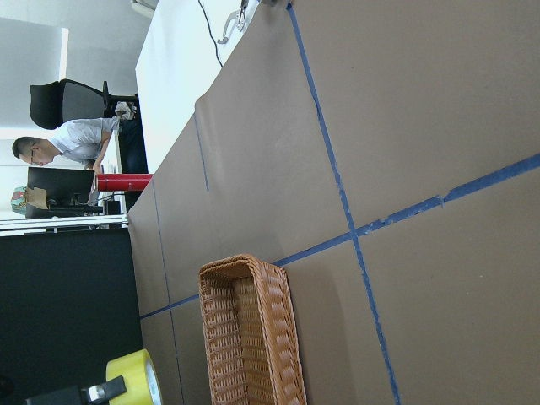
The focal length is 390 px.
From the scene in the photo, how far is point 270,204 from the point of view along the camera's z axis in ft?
2.09

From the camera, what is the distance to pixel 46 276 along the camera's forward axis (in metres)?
1.37

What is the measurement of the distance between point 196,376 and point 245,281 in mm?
419

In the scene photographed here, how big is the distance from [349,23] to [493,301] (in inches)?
13.45

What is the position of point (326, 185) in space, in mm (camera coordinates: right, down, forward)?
(73, -21, 517)

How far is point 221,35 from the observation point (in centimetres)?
99.2

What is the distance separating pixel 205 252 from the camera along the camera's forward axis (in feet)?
2.89

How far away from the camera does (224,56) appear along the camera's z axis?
97.9 centimetres

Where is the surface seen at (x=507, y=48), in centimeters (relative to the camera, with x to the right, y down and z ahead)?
(19.3, -12.4, 31.6)

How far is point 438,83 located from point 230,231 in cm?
49.2

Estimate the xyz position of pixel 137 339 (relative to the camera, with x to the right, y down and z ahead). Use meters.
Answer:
(-0.493, 0.509, 1.435)

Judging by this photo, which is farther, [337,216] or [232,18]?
[232,18]

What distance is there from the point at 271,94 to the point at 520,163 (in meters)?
0.39

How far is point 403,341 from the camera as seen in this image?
0.42m

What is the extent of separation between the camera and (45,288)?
4.461 ft

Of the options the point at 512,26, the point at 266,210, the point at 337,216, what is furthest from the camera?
the point at 266,210

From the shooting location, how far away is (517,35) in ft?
1.01

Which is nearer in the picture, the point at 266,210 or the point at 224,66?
the point at 266,210

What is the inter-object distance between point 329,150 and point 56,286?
126.0cm

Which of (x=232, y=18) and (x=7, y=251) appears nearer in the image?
(x=232, y=18)

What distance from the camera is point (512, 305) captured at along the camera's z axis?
321 mm

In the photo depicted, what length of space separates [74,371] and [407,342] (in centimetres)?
128.8

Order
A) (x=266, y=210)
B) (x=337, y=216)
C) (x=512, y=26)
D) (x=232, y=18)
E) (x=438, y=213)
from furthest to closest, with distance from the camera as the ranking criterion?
(x=232, y=18) > (x=266, y=210) > (x=337, y=216) > (x=438, y=213) > (x=512, y=26)
